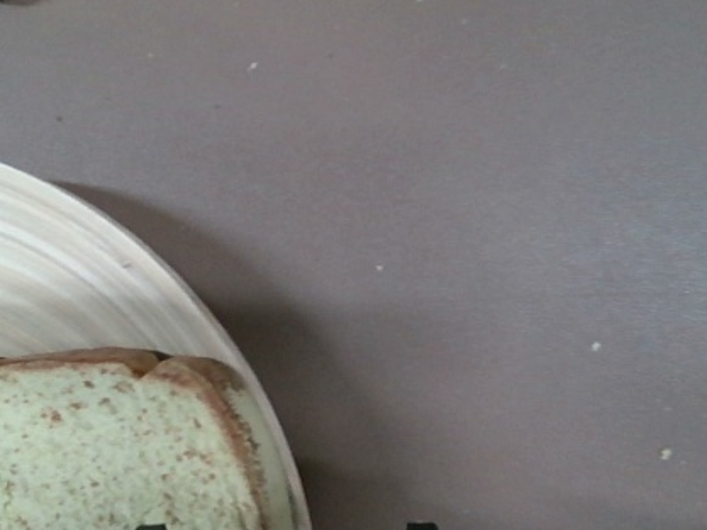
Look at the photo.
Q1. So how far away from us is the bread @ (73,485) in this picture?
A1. Approximately 18.9 cm

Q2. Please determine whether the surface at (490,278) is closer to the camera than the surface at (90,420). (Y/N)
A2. N

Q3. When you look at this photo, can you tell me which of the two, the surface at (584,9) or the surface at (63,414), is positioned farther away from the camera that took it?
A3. The surface at (584,9)

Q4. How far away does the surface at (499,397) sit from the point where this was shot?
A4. Approximately 22.2 cm

